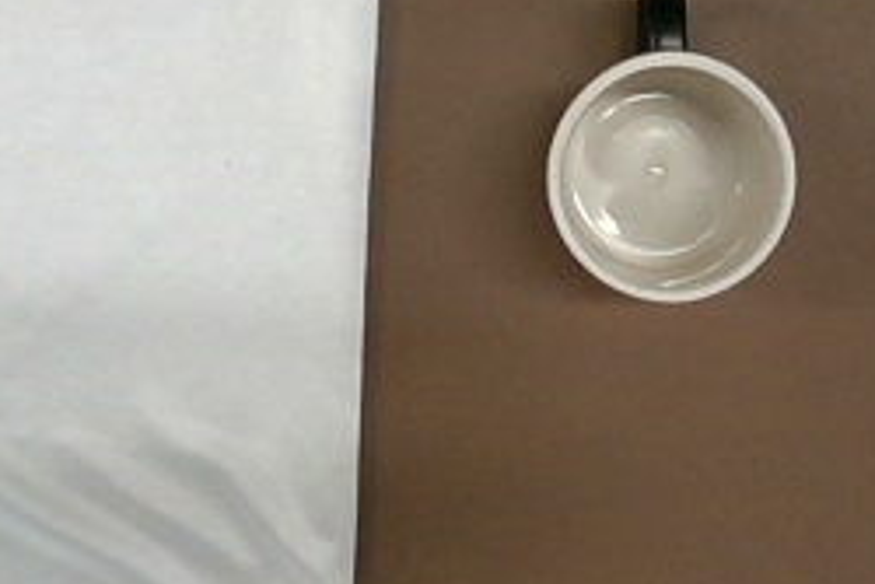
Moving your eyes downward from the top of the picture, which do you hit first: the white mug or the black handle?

the black handle

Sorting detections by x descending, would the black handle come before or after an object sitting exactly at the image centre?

before

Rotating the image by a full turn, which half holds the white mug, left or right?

right

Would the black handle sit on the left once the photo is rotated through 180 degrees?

yes

